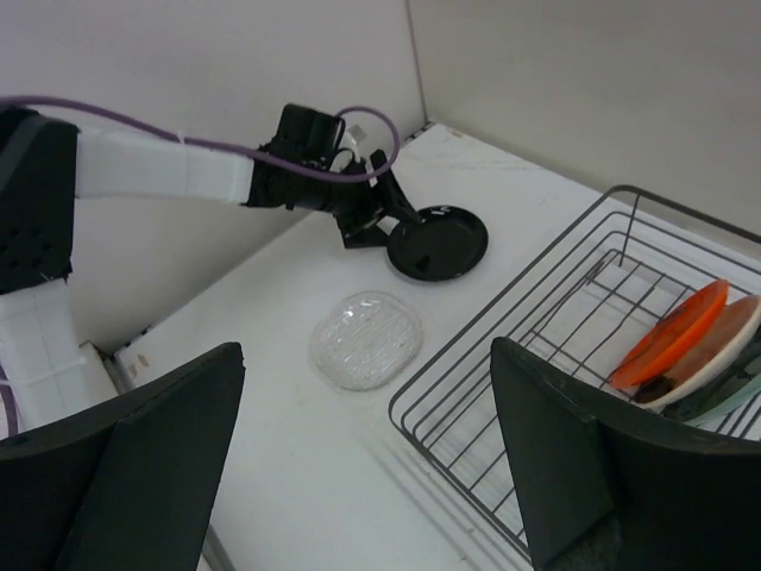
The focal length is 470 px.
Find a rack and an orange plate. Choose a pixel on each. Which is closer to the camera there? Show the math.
Rack: pixel (635, 255), depth ≈ 62.7 cm
Orange plate: pixel (678, 333), depth ≈ 42.3 cm
Comparison: 42.3 < 62.7
Answer: orange plate
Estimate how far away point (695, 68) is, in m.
0.507
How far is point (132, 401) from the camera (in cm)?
9.5
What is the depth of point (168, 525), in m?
0.096
